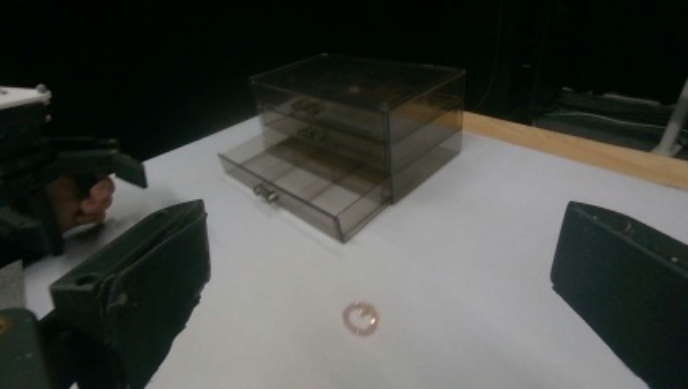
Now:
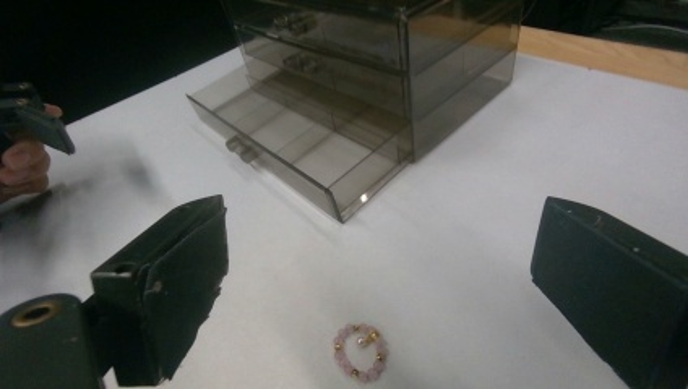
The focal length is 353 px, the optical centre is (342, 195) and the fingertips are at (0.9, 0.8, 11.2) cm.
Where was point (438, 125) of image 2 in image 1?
[409, 179]
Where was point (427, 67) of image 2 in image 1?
[401, 139]
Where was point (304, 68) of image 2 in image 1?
[314, 138]
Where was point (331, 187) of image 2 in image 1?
[338, 216]
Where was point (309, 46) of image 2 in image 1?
[317, 122]
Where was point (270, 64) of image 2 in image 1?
[284, 133]
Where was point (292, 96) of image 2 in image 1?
[302, 157]
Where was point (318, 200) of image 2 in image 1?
[326, 227]
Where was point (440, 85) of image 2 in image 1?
[410, 151]
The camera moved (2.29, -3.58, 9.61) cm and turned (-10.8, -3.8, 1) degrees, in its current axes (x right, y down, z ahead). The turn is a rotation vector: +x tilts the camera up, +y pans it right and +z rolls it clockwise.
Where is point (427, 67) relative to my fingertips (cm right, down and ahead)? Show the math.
Same point in image 1: (401, 139)
Lens distortion: small
Without the rotation = (401, 139) rotated by (10.8, 3.8, -1) degrees = (427, 65)
Shift in y = 65 − 67 = -2 px, too small to triangulate
Depth by eye ≈ 21.6 cm
Right of the camera = (x − centre x) × depth ÷ focal length = (427 − 342) × 21.6 ÷ 353 = 5.2 cm
Down from the camera = (y − centre y) × depth ÷ focal length = (67 − 195) × 21.6 ÷ 353 = -7.8 cm
From the fingertips = (right, down, depth) − fingertips = (5.2, -7.8, 21.6) − (0.9, 0.8, 11.2) = (4.3, -8.6, 10.4) cm
Between the fingers? no
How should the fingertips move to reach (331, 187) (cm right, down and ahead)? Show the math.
Same point in image 1: (338, 216)
Lens distortion: small
Without the rotation = (338, 216) rotated by (10.8, 3.8, -1) degrees = (361, 149)
Shift in y = 149 − 187 = -38 px
Pixels from centre = 149 − 195 = -46 px
Depth = (focal length × move down − pixels from centre × move ahead) ÷ shift = (353 × (-3.58) − (-46) × 9.61) ÷ (-38) = (-1263.74 − (-442.06)) ÷ (-38) = -821.68 ÷ (-38) = 21.6 cm
Right of the camera = (x − centre x) × depth ÷ focal length = (331 − 342) × 21.6 ÷ 353 = -0.7 cm
Down from the camera = (y − centre y) × depth ÷ focal length = (187 − 195) × 21.6 ÷ 353 = -0.5 cm
From the fingertips = (right, down, depth) − fingertips = (-0.7, -0.5, 21.6) − (0.9, 0.8, 11.2) = (-1.6, -1.3, 10.4) cm
Between the fingers? no
